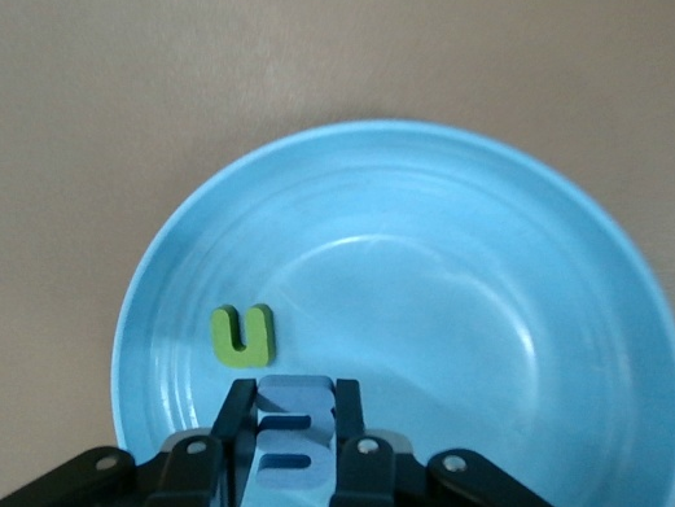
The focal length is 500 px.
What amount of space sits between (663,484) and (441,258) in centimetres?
10.2

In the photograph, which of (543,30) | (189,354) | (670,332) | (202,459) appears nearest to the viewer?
(202,459)

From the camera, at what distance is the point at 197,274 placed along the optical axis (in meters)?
0.195

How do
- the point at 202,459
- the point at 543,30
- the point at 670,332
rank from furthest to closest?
1. the point at 543,30
2. the point at 670,332
3. the point at 202,459

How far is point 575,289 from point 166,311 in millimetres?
152

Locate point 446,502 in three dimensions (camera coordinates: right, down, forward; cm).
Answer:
(2.3, 5.2, 10.7)

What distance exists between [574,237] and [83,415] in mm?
216

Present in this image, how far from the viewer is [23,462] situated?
0.761 feet

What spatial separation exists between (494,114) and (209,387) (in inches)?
6.08

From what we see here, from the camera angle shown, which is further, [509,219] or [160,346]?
[160,346]

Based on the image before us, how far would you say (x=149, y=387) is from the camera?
0.198m

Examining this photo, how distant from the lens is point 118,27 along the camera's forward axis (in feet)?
0.657

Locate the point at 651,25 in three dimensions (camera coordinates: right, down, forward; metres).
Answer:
(0.111, -0.081, 0.176)

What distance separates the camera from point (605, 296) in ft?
0.564

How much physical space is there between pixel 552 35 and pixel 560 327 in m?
0.105

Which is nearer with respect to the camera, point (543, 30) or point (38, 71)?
point (543, 30)

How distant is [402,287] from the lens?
0.630 ft

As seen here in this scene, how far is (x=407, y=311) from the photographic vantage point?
193 mm

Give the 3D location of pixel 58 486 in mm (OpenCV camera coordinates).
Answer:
(-57, 47, 101)

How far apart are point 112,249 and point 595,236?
18.8 centimetres

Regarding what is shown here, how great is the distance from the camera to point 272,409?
153 millimetres

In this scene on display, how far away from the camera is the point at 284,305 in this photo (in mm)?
200

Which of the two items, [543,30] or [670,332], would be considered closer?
[670,332]
